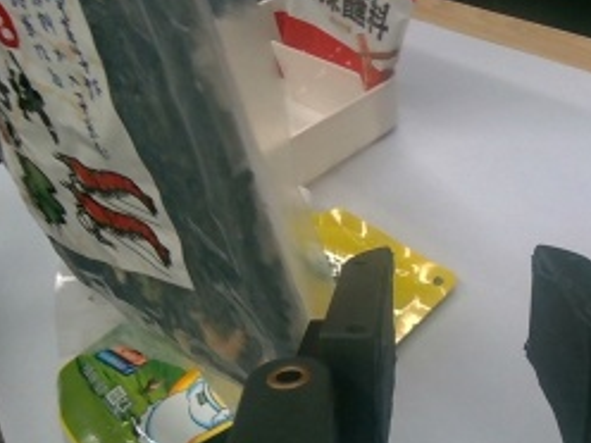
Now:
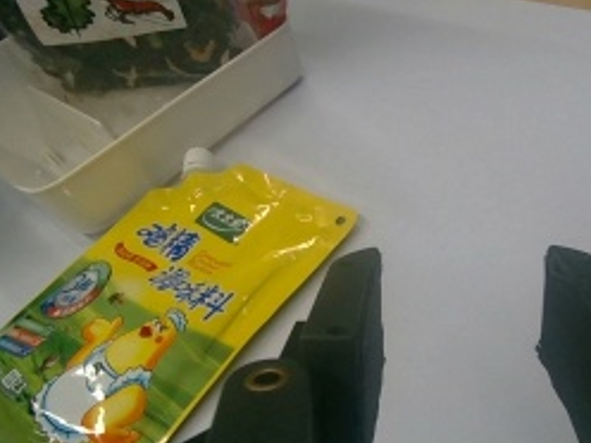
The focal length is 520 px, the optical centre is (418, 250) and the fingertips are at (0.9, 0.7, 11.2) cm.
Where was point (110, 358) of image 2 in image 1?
[214, 391]
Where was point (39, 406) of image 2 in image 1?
[143, 428]
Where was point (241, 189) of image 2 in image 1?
[339, 232]
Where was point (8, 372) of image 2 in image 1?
[113, 388]
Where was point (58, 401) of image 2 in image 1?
[161, 425]
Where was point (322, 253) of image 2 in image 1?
[421, 313]
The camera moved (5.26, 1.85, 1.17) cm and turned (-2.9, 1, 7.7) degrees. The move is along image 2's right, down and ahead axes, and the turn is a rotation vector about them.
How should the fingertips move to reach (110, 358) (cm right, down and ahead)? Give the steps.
Match in image 1: (214, 391)
Lens distortion: small
Corrected for the turn = (214, 391) rotated by (2.9, -1, -7.7) degrees = (225, 390)
Disparity in x = 225 - 110 = 115 px
Pixels from centre = 225 - 418 = -193 px
Depth = (focal length · move right - pixels from centre · move ahead) / disparity = (520 · 5.26 - (-193) · 1.17) / 115 = (2735.2 - (-225.81)) / 115 = 2961.01 / 115 = 25.7 cm
Right of the camera = (x - centre x) · depth / focal length = (110 - 418) · 25.7 / 520 = -15.2 cm
Down from the camera = (y - centre y) · depth / focal length = (358 - 250) · 25.7 / 520 = 5.3 cm
From the fingertips = (right, down, depth) - fingertips = (-15.2, 5.3, 25.7) - (0.9, 0.7, 11.2) = (-16.1, 4.6, 14.5) cm
If I closed now, would that point be between the fingertips? no
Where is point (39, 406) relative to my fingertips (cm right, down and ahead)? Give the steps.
Match in image 1: (143, 428)
Lens distortion: small
Corrected for the turn = (143, 428) rotated by (2.9, -1, -7.7) degrees = (161, 436)
Disparity in x = 161 - 39 = 122 px
Pixels from centre = 161 - 418 = -257 px
Depth = (focal length · move right - pixels from centre · move ahead) / disparity = (520 · 5.26 - (-257) · 1.17) / 122 = (2735.2 - (-300.69)) / 122 = 3035.89 / 122 = 24.9 cm
Right of the camera ≈ -18.4 cm
Down from the camera ≈ 7.6 cm
From the fingertips = (right, down, depth) - fingertips = (-18.4, 7.6, 24.9) - (0.9, 0.7, 11.2) = (-19.3, 6.9, 13.7) cm
If I closed now, would that point be between the fingertips? no
